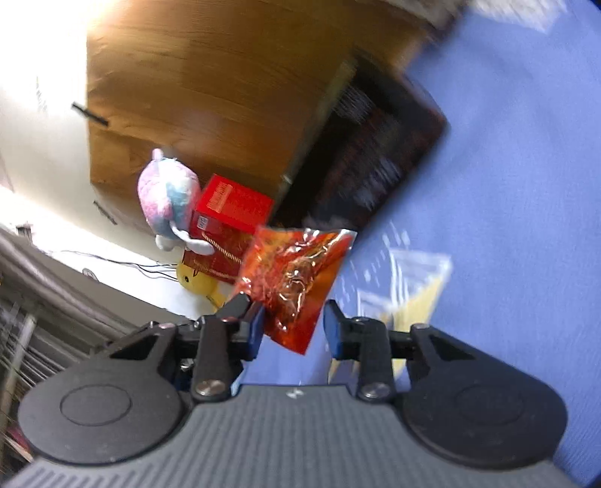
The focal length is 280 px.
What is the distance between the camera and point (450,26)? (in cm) 18.4 cm.
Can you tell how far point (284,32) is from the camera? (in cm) 31.8 cm.
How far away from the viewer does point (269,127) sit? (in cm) 45.4 cm.
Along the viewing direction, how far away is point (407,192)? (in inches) 7.7 in.
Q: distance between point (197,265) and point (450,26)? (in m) 0.619 m.
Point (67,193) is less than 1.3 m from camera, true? Yes.
